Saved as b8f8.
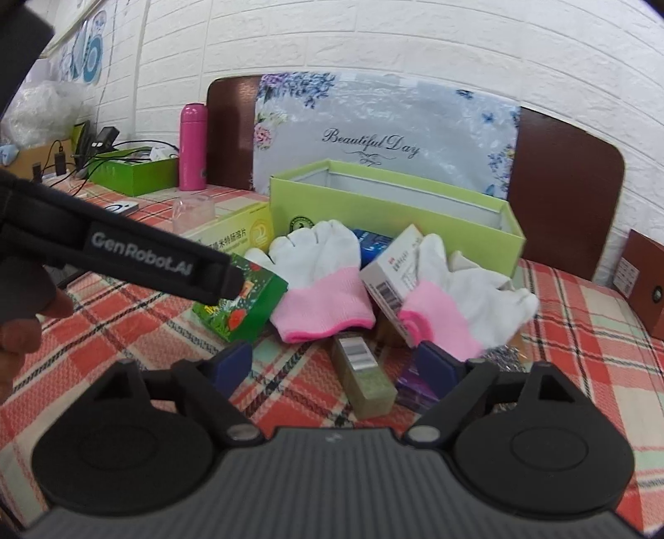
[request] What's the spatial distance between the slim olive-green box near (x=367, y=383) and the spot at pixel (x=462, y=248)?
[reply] 171mm
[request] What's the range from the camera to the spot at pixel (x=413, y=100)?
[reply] 436mm
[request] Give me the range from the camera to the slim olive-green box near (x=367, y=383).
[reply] 177mm
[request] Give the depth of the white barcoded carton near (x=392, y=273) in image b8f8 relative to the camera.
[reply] 205mm
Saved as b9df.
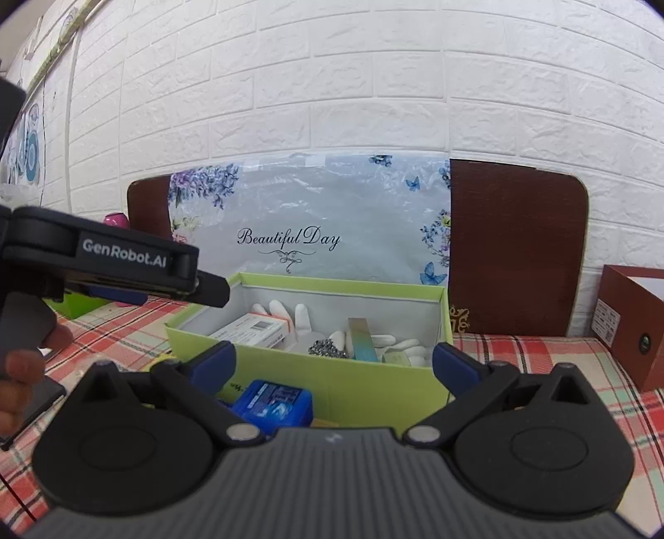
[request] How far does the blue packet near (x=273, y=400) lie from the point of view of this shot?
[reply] 233mm
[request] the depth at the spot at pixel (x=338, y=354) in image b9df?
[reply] 319mm
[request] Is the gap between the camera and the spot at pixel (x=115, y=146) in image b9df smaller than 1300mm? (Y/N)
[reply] Y
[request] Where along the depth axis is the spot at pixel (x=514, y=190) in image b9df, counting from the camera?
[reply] 350mm
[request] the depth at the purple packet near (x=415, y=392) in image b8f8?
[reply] 176mm
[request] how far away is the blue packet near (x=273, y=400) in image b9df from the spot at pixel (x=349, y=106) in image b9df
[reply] 391mm
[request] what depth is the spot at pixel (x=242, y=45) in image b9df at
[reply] 416mm
